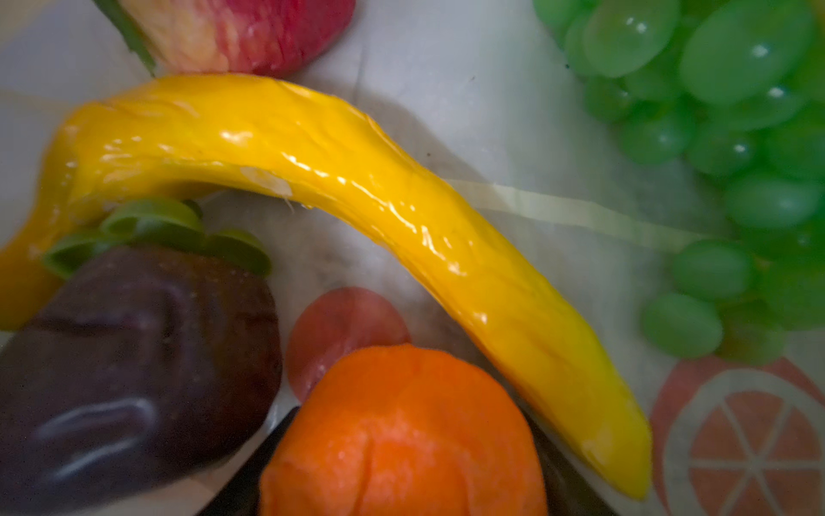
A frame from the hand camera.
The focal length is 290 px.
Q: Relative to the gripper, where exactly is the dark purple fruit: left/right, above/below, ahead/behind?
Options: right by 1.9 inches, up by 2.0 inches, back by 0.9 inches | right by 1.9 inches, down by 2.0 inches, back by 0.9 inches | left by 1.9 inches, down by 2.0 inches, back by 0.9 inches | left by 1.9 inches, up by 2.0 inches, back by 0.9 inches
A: left by 1.9 inches, up by 2.0 inches, back by 0.9 inches
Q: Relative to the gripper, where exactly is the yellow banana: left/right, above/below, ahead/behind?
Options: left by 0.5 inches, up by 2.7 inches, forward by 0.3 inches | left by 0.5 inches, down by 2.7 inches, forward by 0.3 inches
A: left by 0.5 inches, up by 2.7 inches, forward by 0.3 inches
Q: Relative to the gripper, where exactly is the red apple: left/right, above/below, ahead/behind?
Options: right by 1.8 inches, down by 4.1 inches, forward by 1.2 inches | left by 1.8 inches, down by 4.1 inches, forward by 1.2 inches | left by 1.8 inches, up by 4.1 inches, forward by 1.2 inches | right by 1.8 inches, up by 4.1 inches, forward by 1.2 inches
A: left by 1.8 inches, up by 4.1 inches, forward by 1.2 inches
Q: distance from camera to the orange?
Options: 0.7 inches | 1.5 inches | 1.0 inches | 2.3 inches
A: 2.3 inches
